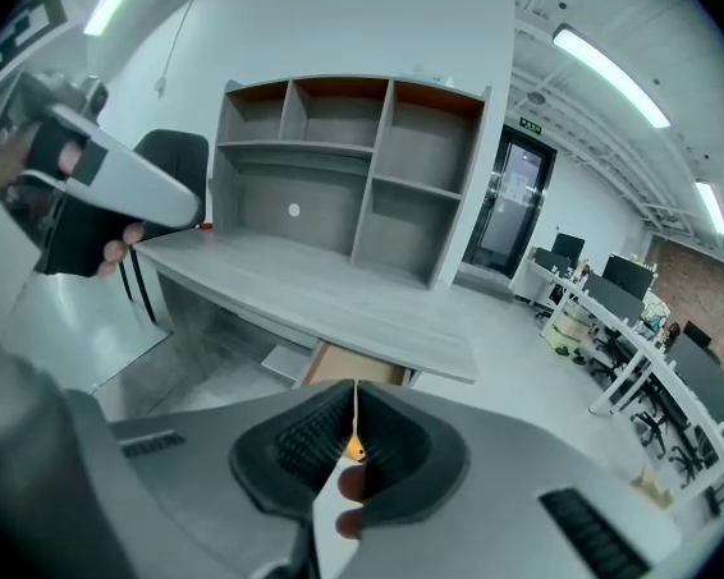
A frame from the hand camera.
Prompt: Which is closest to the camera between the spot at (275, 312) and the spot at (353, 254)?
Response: the spot at (275, 312)

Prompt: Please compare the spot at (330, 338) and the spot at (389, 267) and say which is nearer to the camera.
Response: the spot at (330, 338)

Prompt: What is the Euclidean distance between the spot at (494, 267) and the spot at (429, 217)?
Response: 3172 millimeters

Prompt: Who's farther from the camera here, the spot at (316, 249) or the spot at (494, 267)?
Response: the spot at (494, 267)

